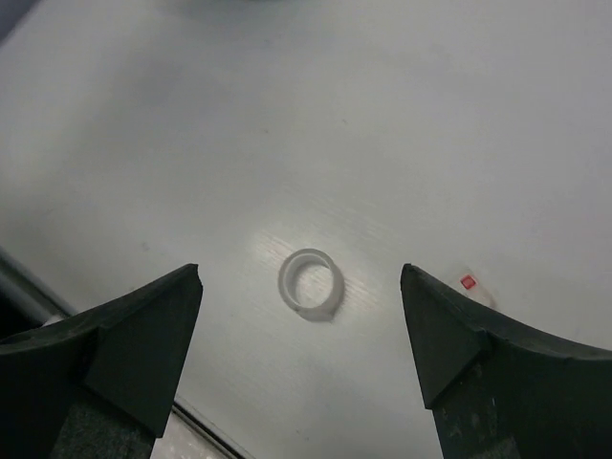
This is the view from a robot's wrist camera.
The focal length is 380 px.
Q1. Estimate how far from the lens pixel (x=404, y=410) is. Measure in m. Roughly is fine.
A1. 0.26 meters.

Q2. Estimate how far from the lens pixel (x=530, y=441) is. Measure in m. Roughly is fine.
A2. 0.06 meters.

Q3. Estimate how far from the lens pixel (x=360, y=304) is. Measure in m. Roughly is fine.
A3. 0.30 meters.

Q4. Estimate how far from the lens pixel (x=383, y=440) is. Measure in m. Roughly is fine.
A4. 0.26 meters.

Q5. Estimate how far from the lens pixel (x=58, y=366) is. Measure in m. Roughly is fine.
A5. 0.07 meters.

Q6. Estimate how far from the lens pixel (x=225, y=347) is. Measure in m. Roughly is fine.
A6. 0.31 meters.

